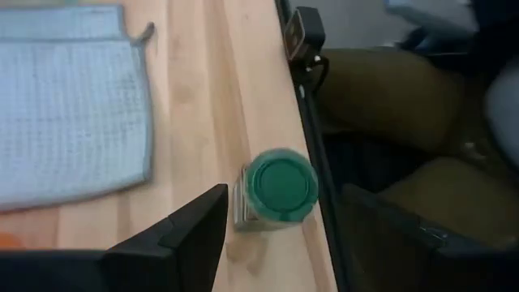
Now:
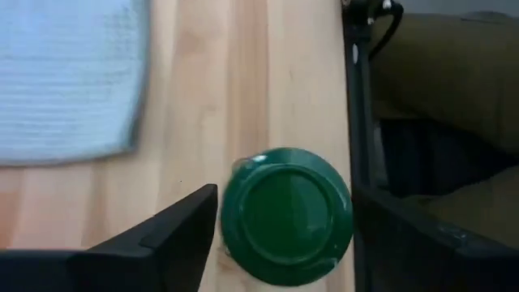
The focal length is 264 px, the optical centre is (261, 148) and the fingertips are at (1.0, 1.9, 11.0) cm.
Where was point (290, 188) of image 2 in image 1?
[281, 171]
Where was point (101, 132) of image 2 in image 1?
[122, 169]
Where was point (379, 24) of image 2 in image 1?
[315, 71]
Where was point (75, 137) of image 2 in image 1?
[102, 175]
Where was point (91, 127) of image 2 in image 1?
[113, 166]
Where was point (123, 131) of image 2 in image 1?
[142, 165]
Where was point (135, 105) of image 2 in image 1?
[148, 145]
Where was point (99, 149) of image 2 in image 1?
[123, 181]
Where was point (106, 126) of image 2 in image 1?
[126, 164]
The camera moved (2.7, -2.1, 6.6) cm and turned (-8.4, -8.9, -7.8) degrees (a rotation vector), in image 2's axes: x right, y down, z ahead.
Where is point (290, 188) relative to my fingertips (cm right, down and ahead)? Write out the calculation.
In image 1: (281, 171)
Lens distortion: small
Corrected for the turn = (281, 171) rotated by (8.4, 8.9, 7.8) degrees = (322, 138)
Parallax in y = 138 - 188 = -50 px
Pixels from centre = 138 - 148 = -10 px
Depth = (focal length · move down - pixels from centre · move ahead) / parallax = (264 · (-2.1) - (-10) · 6.6) / (-50) = (-554.4 - (-66)) / (-50) = -488.4 / (-50) = 9.8 cm
Right of the camera = (x - centre x) · depth / focal length = (290 - 261) · 9.8 / 264 = 1.1 cm
Down from the camera = (y - centre y) · depth / focal length = (188 - 148) · 9.8 / 264 = 1.5 cm
Offset = (right, down, depth) - fingertips = (1.1, 1.5, 9.8) - (1.0, 1.9, 11.0) = (0.1, -0.4, -1.2) cm
Would the fingertips close on that exact spot? yes
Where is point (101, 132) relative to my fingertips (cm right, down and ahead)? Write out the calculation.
In image 1: (122, 169)
Lens distortion: small
Corrected for the turn = (122, 169) rotated by (8.4, 8.9, 7.8) degrees = (171, 115)
Parallax in x = 171 - 101 = 70 px
Pixels from centre = 171 - 261 = -90 px
Depth = (focal length · move right - pixels from centre · move ahead) / parallax = (264 · 2.7 - (-90) · 6.6) / 70 = (712.8 - (-594)) / 70 = 1306.8 / 70 = 18.7 cm
Right of the camera ≈ -11.5 cm
Down from the camera ≈ -1.1 cm
Offset = (right, down, depth) - fingertips = (-11.5, -1.1, 18.7) - (1.0, 1.9, 11.0) = (-12.5, -3.0, 7.7) cm
Would the fingertips close on that exact spot? no
